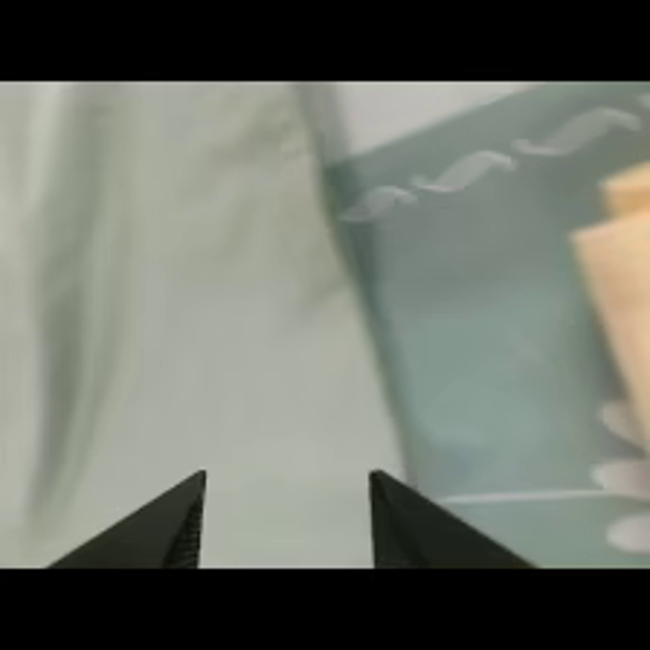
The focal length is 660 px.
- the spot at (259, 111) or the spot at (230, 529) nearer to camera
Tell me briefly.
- The spot at (259, 111) is nearer the lens.
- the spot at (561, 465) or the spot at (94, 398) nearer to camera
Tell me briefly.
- The spot at (561, 465) is nearer the lens.
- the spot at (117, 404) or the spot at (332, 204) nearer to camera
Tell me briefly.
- The spot at (332, 204) is nearer the lens.
